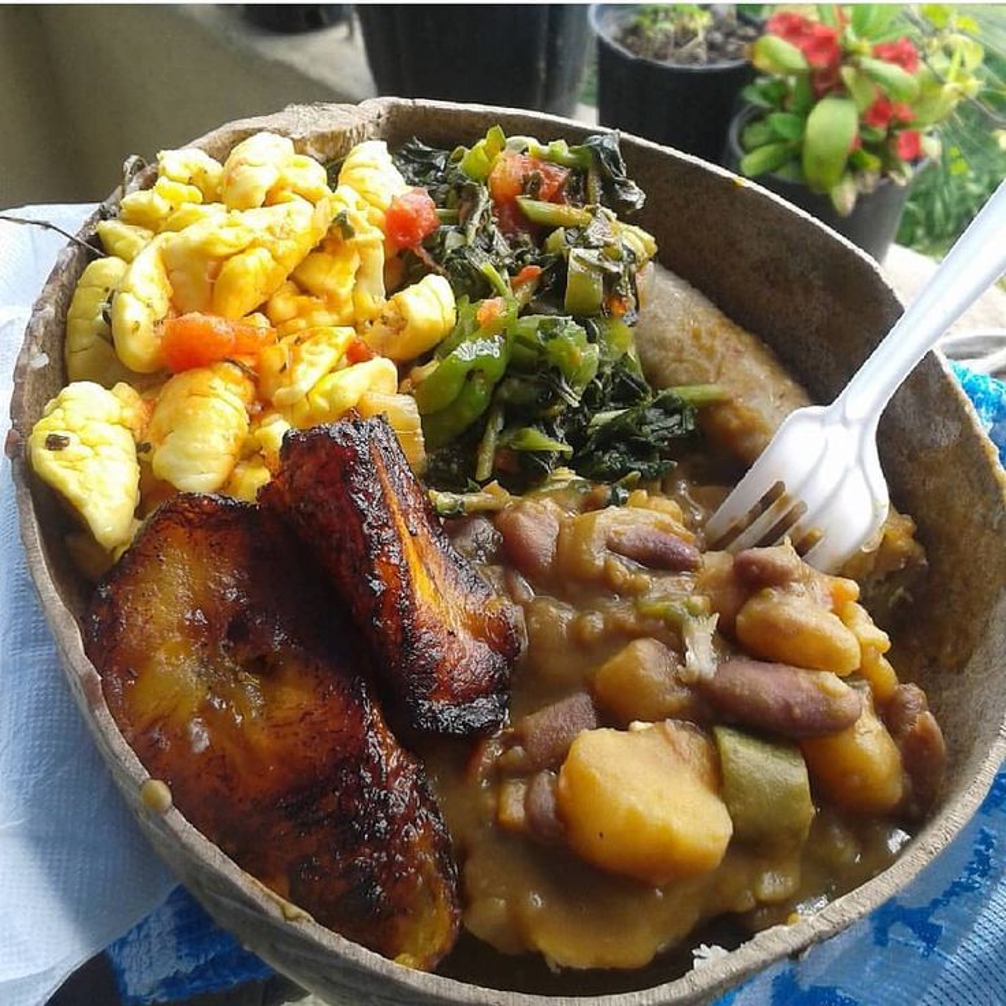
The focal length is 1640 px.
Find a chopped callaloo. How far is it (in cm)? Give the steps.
Position in the image: (539, 316)
Opposite edges: (498, 127), (577, 472)
Span in pixels = sqrt((577 - 498)^2 + (472 - 127)^2) = 354 px
Real span ≈ 6.9 cm
Depth = focal length * real span / span in pixels = 1640 * 6.9 / 354 = 32.0 cm
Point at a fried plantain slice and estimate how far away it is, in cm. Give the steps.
Position in the image: (274, 725)
Opposite edges: (146, 528), (429, 967)
Span in pixels = sqrt((429 - 146)^2 + (967 - 528)^2) = 522 px
Real span ≈ 8.0 cm
Depth = focal length * real span / span in pixels = 1640 * 8.0 / 522 = 25.1 cm
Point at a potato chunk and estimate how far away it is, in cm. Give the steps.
Position in the image: (644, 803)
Opposite edges: (563, 763), (729, 841)
Span in pixels = sqrt((729 - 563)^2 + (841 - 763)^2) = 183 px
Real span ≈ 2.8 cm
Depth = focal length * real span / span in pixels = 1640 * 2.8 / 183 = 25.1 cm
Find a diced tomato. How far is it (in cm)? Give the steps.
Position in the image: (209, 341)
Opposite edges: (161, 343), (275, 336)
Span in pixels = sqrt((275 - 161)^2 + (343 - 336)^2) = 114 px
Real span ≈ 2.0 cm
Depth = focal length * real span / span in pixels = 1640 * 2.0 / 114 = 28.8 cm
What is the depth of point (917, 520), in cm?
31.7
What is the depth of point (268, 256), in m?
0.288
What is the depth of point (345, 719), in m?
0.250
